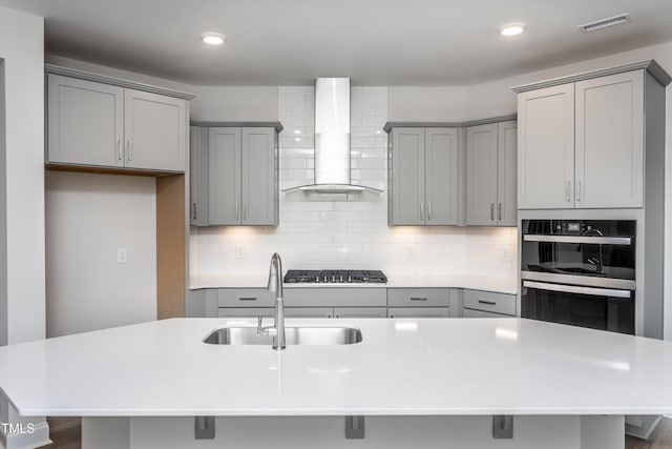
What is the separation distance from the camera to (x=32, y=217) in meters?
2.76

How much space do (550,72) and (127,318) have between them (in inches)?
162

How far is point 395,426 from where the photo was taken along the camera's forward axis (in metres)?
1.66

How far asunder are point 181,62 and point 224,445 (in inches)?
118

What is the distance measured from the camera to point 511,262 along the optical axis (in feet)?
13.4

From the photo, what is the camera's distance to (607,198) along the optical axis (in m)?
2.99

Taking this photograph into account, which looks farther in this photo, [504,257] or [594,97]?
[504,257]

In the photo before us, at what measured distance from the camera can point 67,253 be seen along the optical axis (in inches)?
137

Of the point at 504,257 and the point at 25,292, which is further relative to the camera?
the point at 504,257

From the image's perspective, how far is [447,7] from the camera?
8.83ft

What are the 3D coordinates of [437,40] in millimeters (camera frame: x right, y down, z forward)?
(712, -1292, 3178)

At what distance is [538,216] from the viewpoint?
3326mm

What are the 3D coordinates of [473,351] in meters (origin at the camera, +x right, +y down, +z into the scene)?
(0.54, 0.50, 1.78)

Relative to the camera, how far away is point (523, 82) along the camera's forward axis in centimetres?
397

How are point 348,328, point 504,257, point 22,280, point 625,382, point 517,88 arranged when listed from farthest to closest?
1. point 504,257
2. point 517,88
3. point 22,280
4. point 348,328
5. point 625,382

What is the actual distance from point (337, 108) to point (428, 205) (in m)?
1.18

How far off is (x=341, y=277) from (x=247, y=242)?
3.49 ft

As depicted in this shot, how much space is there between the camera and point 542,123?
130 inches

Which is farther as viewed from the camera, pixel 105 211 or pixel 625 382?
pixel 105 211

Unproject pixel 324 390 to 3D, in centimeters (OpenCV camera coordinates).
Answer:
(-3, 51, 138)

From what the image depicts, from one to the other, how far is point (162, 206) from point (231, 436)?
2666 mm

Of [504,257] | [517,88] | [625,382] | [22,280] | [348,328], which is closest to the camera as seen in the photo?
[625,382]

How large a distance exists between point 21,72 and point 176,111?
3.45 feet
